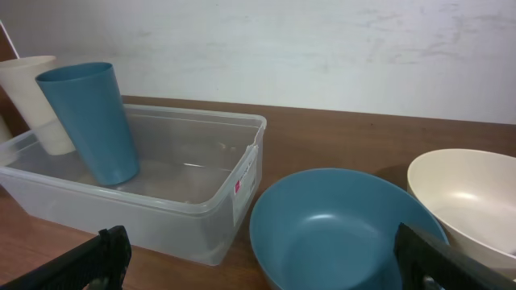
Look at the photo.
Does reaching the container at (180, 206) mean moving the hand left or right?
left
Okay so which is closer to the fingers, the blue cup at (79, 87) or the blue bowl at (328, 214)?
blue bowl
how far till the fingertips are even with the container at (180, 206)
(Unit: mm) Roughly is fine. Leave out the unit.
110
